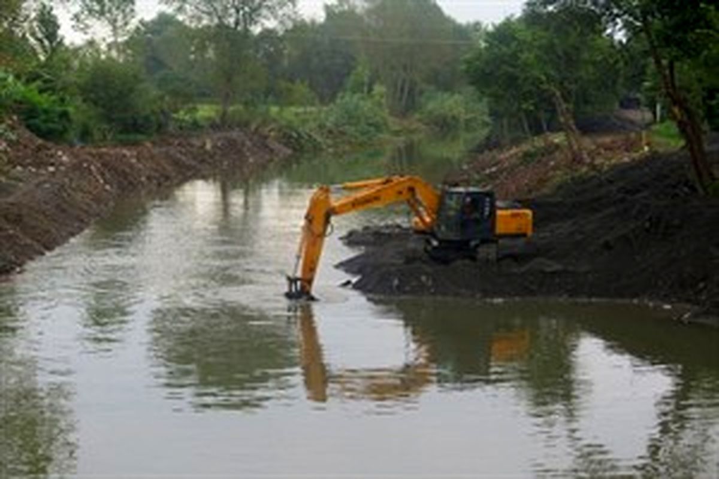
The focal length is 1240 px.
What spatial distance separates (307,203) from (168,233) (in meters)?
10.5

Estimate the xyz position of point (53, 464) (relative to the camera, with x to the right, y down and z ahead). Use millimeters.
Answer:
(-3485, 2558, 14125)

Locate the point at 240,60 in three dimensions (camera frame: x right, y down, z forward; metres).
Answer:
(-7.48, -11.29, 78.12)

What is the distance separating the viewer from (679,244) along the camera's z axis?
25.3 m

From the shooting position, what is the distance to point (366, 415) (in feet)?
53.9

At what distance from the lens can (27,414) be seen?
16.3m

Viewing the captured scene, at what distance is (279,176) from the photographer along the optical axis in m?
61.0

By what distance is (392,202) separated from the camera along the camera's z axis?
2625 centimetres

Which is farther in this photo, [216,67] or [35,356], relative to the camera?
[216,67]

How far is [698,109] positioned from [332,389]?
718 inches

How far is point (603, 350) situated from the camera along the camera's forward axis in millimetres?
21047

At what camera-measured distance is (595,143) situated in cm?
4788

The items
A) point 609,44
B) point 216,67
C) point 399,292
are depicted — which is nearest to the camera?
point 399,292

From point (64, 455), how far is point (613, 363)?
9.34 metres

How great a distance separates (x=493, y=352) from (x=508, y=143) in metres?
42.3

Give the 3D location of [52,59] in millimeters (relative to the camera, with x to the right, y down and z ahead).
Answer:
(-13596, -7972, 55000)

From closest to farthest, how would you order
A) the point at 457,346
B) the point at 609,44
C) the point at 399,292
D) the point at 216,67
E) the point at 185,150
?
the point at 457,346 → the point at 399,292 → the point at 609,44 → the point at 185,150 → the point at 216,67

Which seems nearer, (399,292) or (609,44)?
(399,292)

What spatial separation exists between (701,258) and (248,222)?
1861 cm

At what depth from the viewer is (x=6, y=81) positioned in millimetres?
29078

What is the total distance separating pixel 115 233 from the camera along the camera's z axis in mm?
36469

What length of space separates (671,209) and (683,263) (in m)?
2.18
